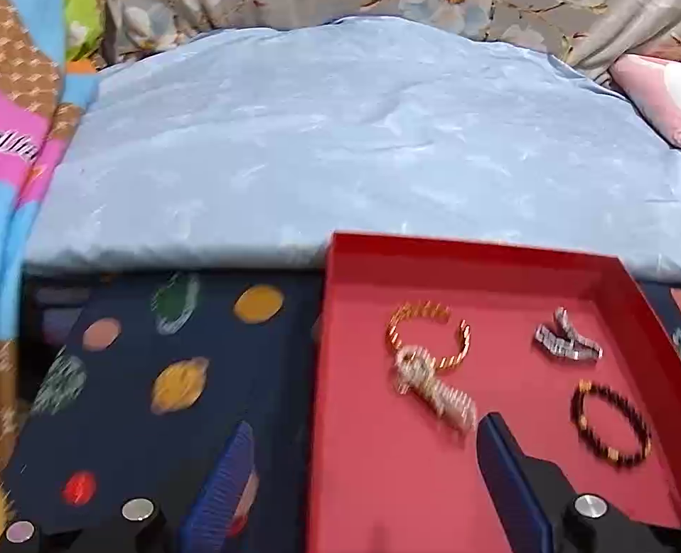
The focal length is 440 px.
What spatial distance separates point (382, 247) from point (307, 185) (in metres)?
0.11

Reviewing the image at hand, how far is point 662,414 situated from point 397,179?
0.31 meters

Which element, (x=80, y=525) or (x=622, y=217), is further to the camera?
(x=622, y=217)

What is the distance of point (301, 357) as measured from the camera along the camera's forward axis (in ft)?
0.93

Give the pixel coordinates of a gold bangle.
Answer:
(429,332)

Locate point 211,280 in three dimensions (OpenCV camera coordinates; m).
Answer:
(-0.104, 0.002, 0.341)

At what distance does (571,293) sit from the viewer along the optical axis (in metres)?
0.33

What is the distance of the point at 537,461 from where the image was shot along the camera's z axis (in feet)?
0.28

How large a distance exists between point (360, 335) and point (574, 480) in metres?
0.17

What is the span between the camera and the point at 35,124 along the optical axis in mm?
393

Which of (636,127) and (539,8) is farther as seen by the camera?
(539,8)

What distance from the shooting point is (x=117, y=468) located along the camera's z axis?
0.695 feet

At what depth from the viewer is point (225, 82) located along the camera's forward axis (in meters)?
0.64

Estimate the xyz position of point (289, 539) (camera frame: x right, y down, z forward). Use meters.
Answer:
(-0.027, 0.131, 0.190)

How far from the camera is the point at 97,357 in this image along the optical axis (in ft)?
0.91

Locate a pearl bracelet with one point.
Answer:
(433, 388)

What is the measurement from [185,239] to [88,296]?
0.338ft

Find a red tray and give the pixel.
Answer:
(469, 247)

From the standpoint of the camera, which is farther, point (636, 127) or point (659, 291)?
point (636, 127)

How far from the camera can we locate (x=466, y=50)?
880mm

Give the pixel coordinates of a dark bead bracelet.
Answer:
(610,424)
